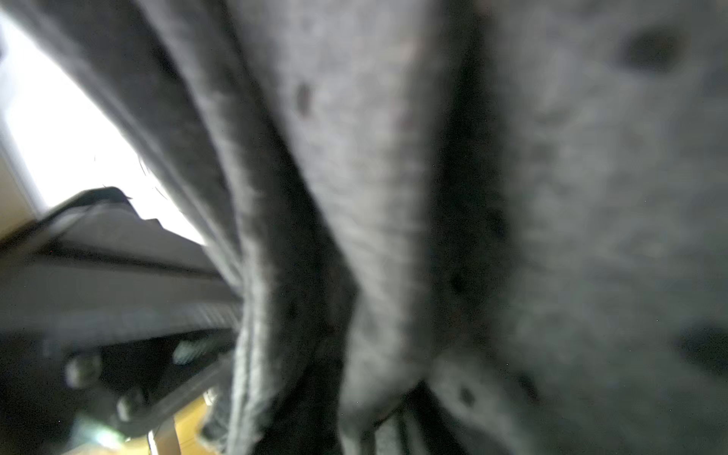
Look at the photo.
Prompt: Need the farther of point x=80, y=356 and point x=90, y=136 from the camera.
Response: point x=90, y=136

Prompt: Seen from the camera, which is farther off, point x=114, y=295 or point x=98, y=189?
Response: point x=98, y=189

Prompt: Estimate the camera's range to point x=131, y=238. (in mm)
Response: 85

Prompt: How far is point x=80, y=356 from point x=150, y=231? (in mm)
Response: 40

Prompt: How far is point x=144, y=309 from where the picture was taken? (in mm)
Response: 81

